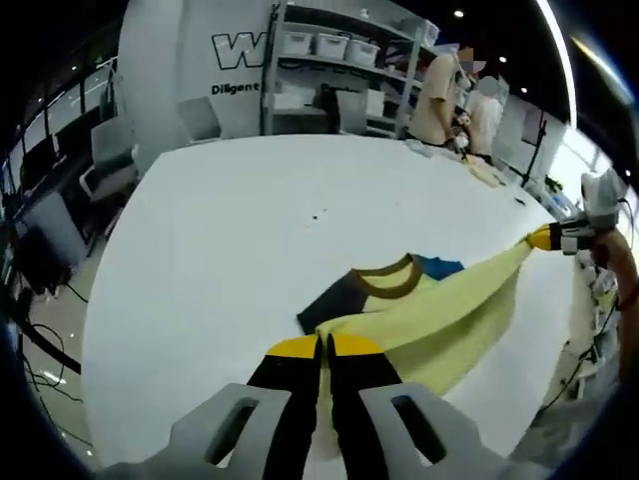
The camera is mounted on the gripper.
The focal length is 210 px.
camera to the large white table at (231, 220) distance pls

It's 38.7 centimetres away.

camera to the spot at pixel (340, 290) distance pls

It's 29.9 centimetres away.

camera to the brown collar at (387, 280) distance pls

It's 32.2 centimetres away.

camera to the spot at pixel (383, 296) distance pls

It's 29.9 centimetres away.

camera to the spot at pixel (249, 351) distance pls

It's 21.9 centimetres away.

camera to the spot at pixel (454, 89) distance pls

It's 97.0 centimetres away.

